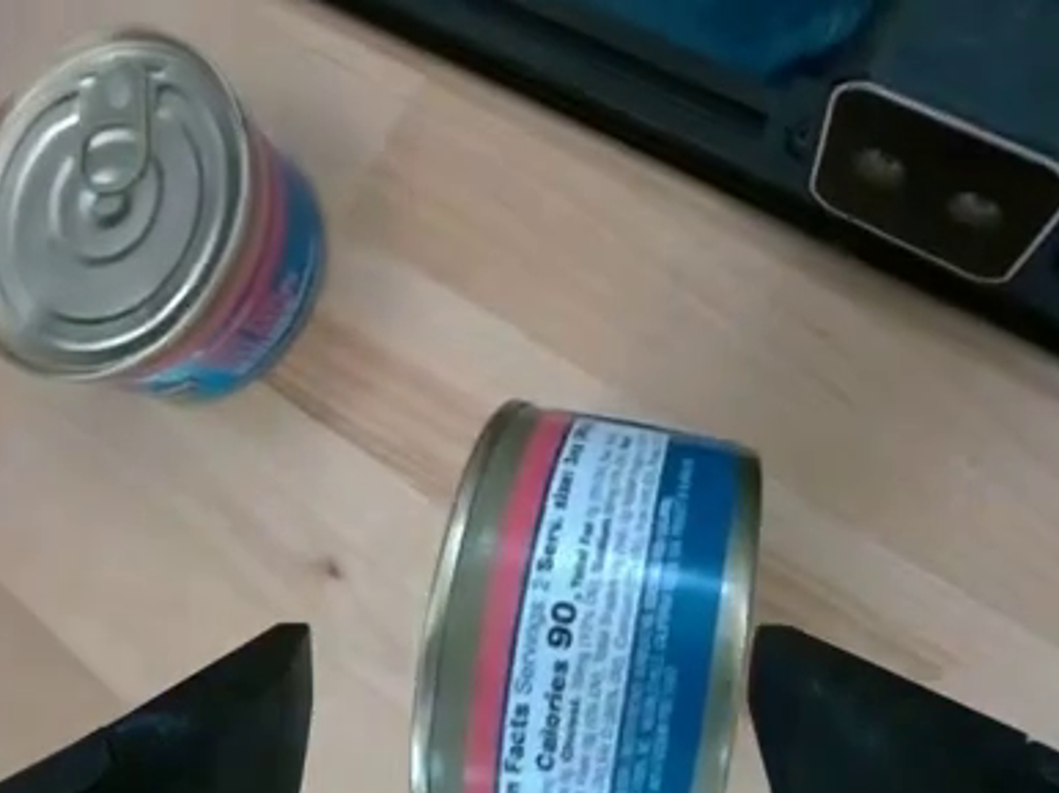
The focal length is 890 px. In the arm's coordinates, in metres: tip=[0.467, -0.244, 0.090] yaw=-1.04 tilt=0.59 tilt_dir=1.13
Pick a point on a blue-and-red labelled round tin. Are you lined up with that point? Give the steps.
Blue-and-red labelled round tin: at (591, 602)
Spot straight below the gripper: (567, 653)
Gap right in the picture ≈ 0.003 m
Gap up in the picture ≈ 0.007 m
Picture right, in the arm's axes = (cos(yaw), sin(yaw)) = (cos(-1.04), sin(-1.04)) = (0.506, -0.862)
Picture up, in the arm's axes = (-sin(yaw), cos(yaw)) = (0.862, 0.506)
Move = gap right × picture right + gap up × picture up = 0.003 × (0.506, -0.862) + 0.007 × (0.862, 0.506) = (0.008, 0.001) m
Goal = tip + move = (0.467, -0.244) + (0.008, 0.001) = (0.475, -0.243) m
Length of the move = √(0.008² + 0.001²) = 0.008 m
Lined up (within 0.02 m)? 0.008 < 0.02, so yes
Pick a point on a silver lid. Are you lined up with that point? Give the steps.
Silver lid: at (102, 234)
Spot straight below the gripper: (567, 653)
Gap right in the picture ≈ -0.118 m
Gap up in the picture ≈ 0.093 m
Picture right, in the arm's axes = (cos(yaw), sin(yaw)) = (cos(-1.04), sin(-1.04)) = (0.506, -0.862)
Picture up, in the arm's axes = (-sin(yaw), cos(yaw)) = (0.862, 0.506)
Move = gap right × picture right + gap up × picture up = -0.118 × (0.506, -0.862) + 0.093 × (0.862, 0.506) = (0.020, 0.149) m
Goal = tip + move = (0.467, -0.244) + (0.020, 0.149) = (0.487, -0.095) m
Length of the move = √(0.020² + 0.149²) = 0.150 m
Lined up (within 0.02 m)? 0.150 ≥ 0.02, so no
